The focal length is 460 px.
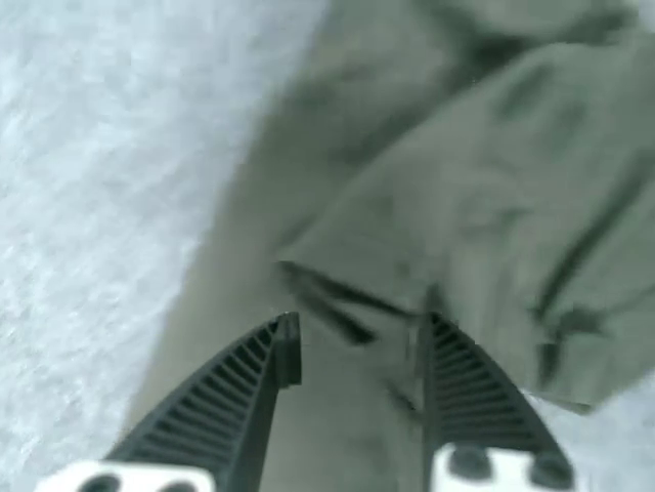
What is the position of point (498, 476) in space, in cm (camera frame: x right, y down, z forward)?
(2.7, 3.5, 7.1)

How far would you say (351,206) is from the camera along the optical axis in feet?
0.57

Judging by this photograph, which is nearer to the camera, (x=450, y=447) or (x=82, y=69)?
(x=450, y=447)

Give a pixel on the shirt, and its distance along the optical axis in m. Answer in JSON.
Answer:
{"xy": [491, 174], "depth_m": 0.180}

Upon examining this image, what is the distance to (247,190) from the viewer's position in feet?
0.64

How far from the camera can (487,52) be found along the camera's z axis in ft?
0.59

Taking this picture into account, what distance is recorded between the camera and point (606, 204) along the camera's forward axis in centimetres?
17.8

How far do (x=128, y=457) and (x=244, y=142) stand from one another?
0.464 ft

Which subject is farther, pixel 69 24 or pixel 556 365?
pixel 69 24

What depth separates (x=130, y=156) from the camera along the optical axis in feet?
0.66

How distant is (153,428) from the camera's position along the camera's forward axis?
0.09 metres

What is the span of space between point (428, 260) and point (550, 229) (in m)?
0.05

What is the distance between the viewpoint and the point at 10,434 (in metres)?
0.21

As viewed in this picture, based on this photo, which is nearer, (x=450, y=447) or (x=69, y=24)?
(x=450, y=447)

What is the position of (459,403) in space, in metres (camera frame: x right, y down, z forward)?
(0.026, 0.031, 0.091)

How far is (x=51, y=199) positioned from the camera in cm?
20.6

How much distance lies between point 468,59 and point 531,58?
0.02 metres

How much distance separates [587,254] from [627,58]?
0.248 feet
